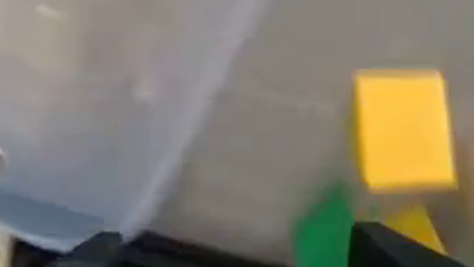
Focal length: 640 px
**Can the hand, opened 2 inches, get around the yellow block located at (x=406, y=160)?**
yes

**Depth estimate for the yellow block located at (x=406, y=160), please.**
8.6 inches

